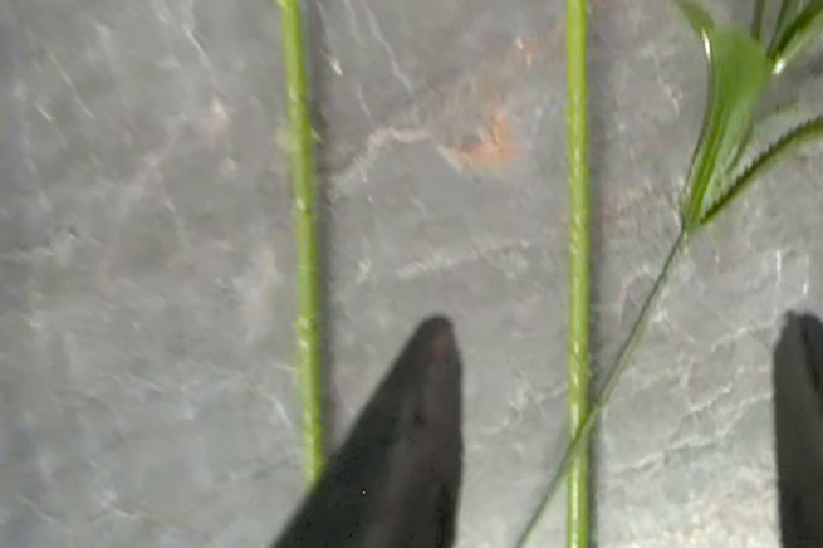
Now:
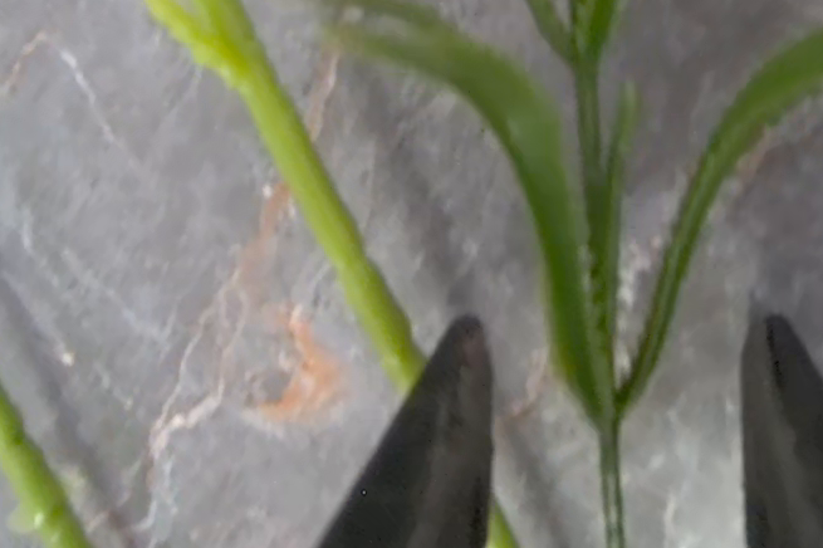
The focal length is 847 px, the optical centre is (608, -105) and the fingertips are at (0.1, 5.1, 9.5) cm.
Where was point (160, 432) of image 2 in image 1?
[379, 135]
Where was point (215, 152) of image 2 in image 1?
[497, 9]
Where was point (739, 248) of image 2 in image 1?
[762, 190]
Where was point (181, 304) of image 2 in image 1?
[431, 75]
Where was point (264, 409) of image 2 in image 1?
[455, 150]
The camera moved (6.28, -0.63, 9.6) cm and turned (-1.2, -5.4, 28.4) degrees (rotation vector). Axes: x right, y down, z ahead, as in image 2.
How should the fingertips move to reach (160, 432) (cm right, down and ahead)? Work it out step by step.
Same point in image 1: (379, 135)
Lens distortion: small
Without the rotation = (379, 135) rotated by (1.2, 5.4, -28.4) degrees = (594, 173)
Parallax in x = 594 - 160 = 434 px
Pixels from centre = 594 - 608 = -14 px
Depth = (focal length * move right - pixels from centre * move ahead) / parallax = (847 * 6.28 - (-14) * 9.6) / 434 = (5319.16 - (-134.4)) / 434 = 5453.56 / 434 = 12.6 cm
Right of the camera ~ -6.7 cm
Down from the camera ~ 7.5 cm
From the fingertips = (right, down, depth) - fingertips = (-6.7, 7.5, 12.6) - (0.1, 5.1, 9.5) = (-6.8, 2.4, 3.1) cm
Between the fingers? no
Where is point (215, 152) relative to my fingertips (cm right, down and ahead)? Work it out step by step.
Same point in image 1: (497, 9)
Lens distortion: small
Without the rotation = (497, 9) rotated by (1.2, 5.4, -28.4) degrees = (637, 11)
Parallax in x = 637 - 215 = 422 px
Pixels from centre = 637 - 608 = 29 px
Depth = (focal length * move right - pixels from centre * move ahead) / parallax = (847 * 6.28 - 29 * 9.6) / 422 = (5319.16 - 278.4) / 422 = 5040.76 / 422 = 11.9 cm
Right of the camera ~ -5.5 cm
Down from the camera ~ 3.4 cm
From the fingertips = (right, down, depth) - fingertips = (-5.5, 3.4, 11.9) - (0.1, 5.1, 9.5) = (-5.6, -1.7, 2.4) cm
Between the fingers? no
